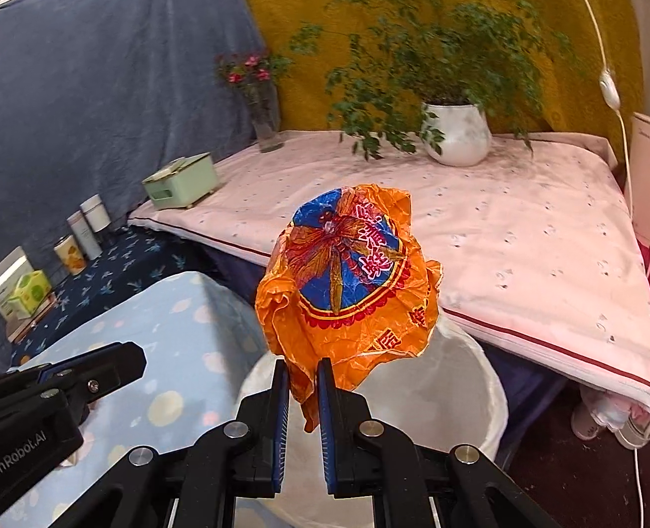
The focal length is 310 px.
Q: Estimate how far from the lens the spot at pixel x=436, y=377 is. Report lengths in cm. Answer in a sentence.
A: The range from the camera to the spot at pixel x=436, y=377 is 33.9 cm.
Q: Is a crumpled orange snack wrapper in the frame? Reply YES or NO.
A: YES
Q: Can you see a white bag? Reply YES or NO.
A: YES
